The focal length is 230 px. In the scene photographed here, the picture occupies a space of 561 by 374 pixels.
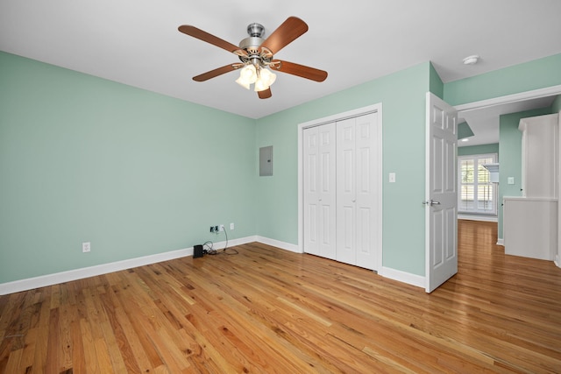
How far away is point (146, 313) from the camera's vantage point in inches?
81.3

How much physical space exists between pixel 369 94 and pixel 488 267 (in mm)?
2897

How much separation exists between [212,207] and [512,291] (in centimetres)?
408

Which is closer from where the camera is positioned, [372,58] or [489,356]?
[489,356]

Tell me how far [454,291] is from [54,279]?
14.6 ft

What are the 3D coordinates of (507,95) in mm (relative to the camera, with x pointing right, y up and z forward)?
(2526, 1016, 2574)

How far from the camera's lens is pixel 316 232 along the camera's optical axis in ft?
12.2

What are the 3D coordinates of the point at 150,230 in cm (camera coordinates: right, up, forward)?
(-189, -64, 335)

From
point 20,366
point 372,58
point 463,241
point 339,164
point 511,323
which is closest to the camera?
point 20,366

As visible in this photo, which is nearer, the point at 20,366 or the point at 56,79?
the point at 20,366

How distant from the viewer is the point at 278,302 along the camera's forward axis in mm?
2246

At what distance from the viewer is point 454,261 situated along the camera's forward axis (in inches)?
114

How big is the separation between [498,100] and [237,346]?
3.62 m

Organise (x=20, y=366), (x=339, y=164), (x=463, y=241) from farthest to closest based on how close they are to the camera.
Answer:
(x=463, y=241)
(x=339, y=164)
(x=20, y=366)

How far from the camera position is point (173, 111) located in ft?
11.7

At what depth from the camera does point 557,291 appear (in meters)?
2.47

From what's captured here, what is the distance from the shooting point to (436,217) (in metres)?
2.55

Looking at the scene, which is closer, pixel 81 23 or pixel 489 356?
pixel 489 356

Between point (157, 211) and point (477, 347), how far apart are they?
3763 mm

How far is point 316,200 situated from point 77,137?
3283 millimetres

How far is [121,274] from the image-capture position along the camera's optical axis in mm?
2934

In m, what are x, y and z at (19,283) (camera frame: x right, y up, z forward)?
(-2.77, -1.02, 2.45)

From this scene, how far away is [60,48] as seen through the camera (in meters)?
2.32
